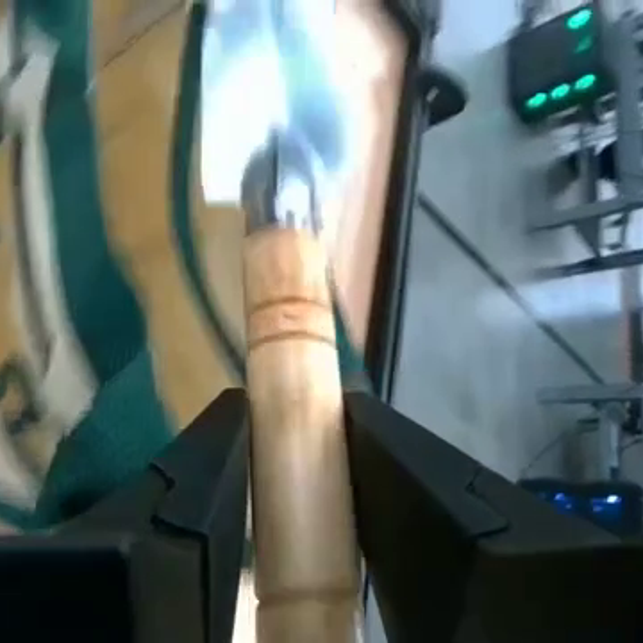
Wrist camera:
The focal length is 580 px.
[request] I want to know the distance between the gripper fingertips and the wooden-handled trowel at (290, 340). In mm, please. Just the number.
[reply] 20
